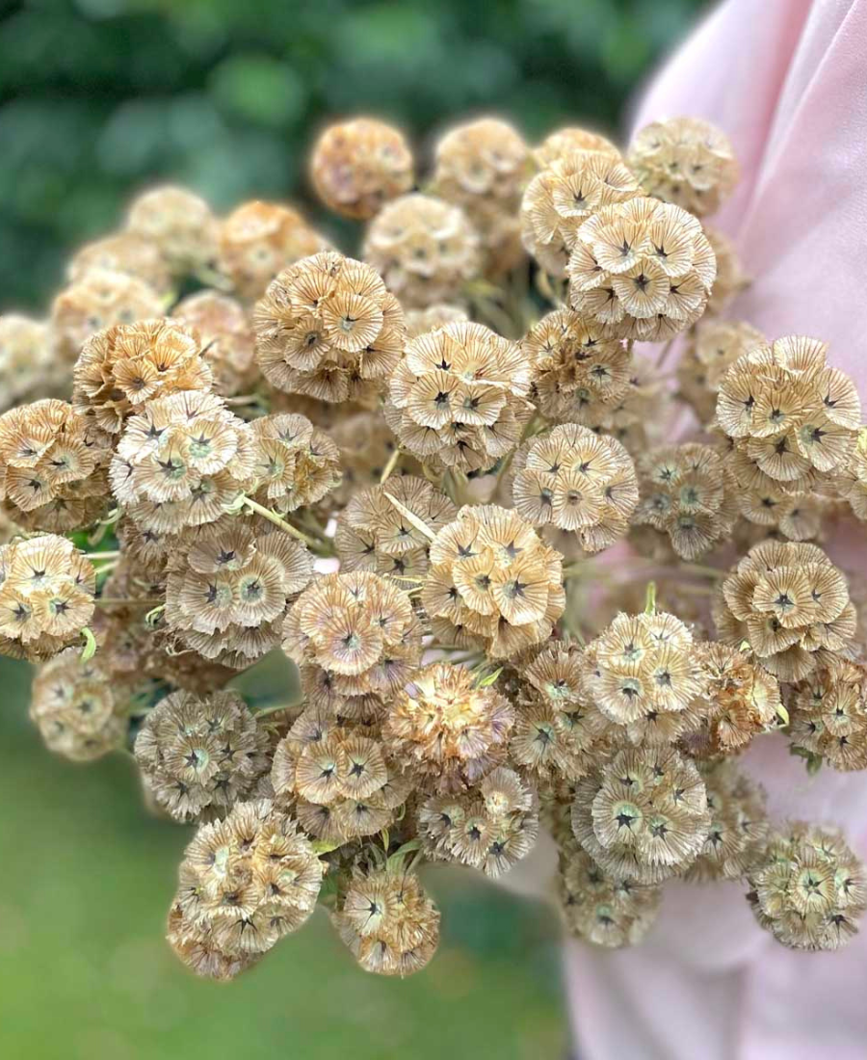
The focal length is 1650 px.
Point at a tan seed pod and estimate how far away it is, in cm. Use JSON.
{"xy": [328, 330], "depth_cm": 47.7}
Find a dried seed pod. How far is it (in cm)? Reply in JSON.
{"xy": [246, 882], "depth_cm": 45.0}
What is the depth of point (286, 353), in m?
0.486
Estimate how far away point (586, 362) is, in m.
0.480
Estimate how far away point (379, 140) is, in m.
0.623
